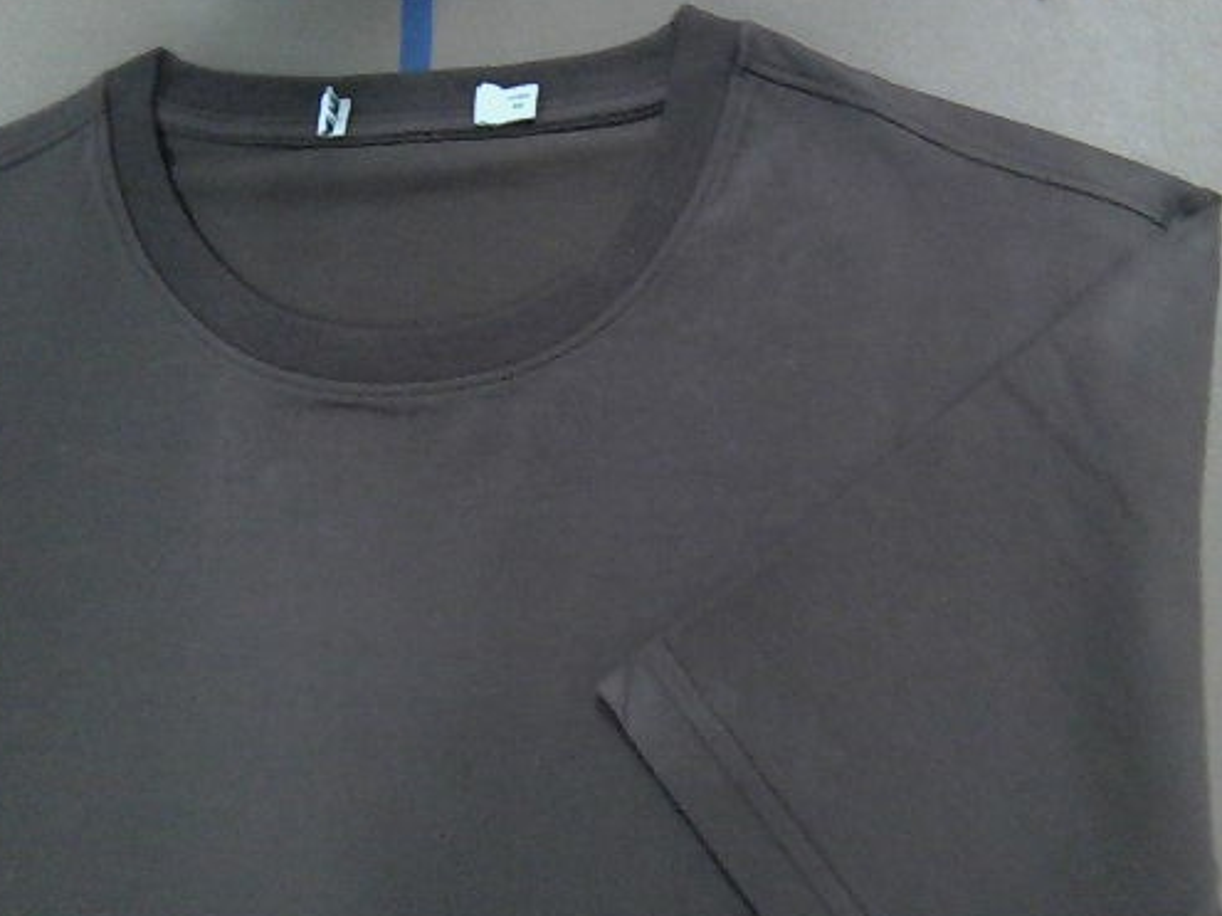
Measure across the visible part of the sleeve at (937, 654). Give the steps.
True span ≈ 15.5 cm
Edges: (597, 685), (1197, 632)
Apparent span = √((1197 − 597)² + (685 − 632)²) = 602 px
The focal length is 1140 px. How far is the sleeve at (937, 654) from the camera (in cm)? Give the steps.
Depth = focal length × true span / apparent span = 1140 × 15.5 / 602 = 29.4 cm
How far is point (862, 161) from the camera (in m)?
0.324
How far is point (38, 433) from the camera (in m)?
0.348
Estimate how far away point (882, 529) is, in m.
0.304
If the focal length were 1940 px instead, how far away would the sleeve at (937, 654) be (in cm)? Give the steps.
Depth = focal length × true span / apparent span = 1940 × 15.5 / 602 = 50.0 cm
